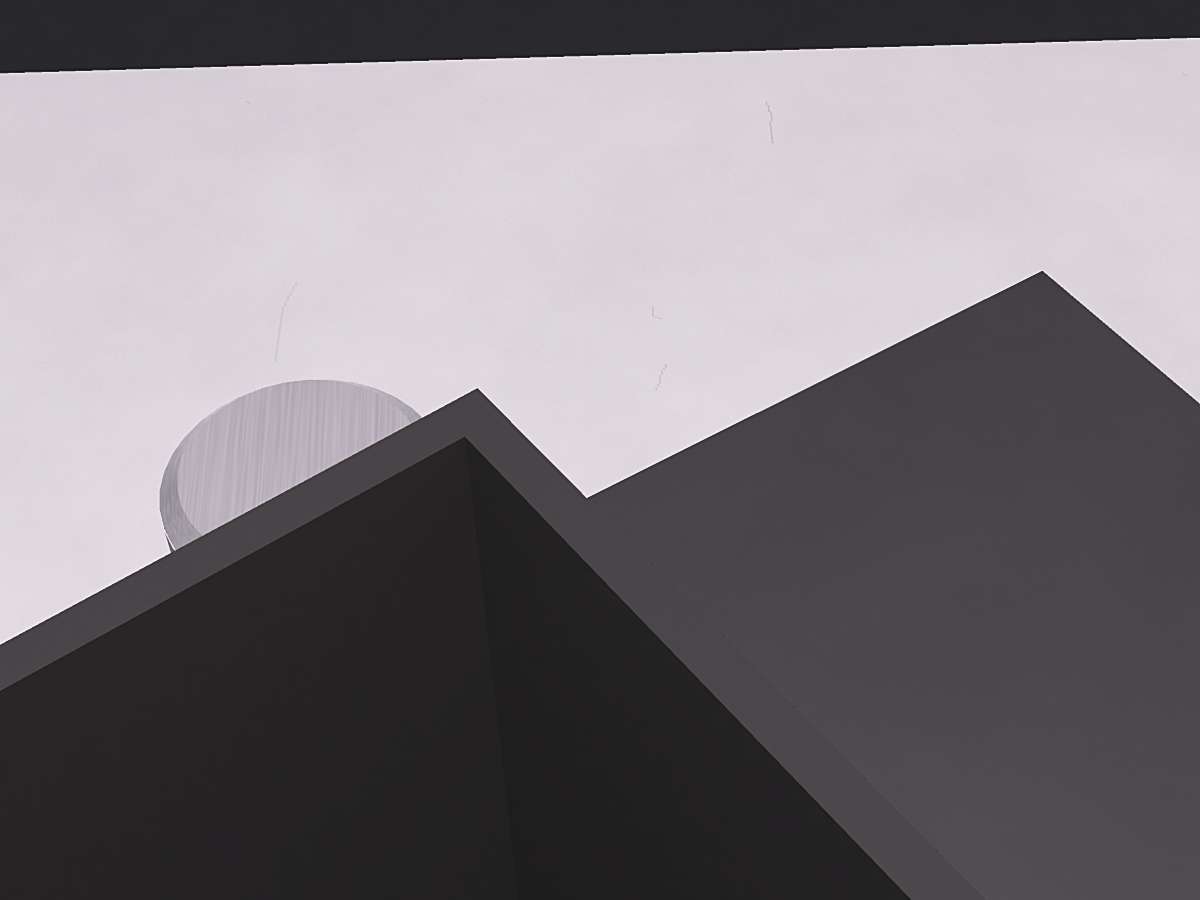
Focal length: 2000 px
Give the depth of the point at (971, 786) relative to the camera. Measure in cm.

42.6 cm

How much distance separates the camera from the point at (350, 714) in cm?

35.0 cm

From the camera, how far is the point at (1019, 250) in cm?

59.9 cm

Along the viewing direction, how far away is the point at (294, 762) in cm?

34.8 cm

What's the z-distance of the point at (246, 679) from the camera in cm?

32.5 cm

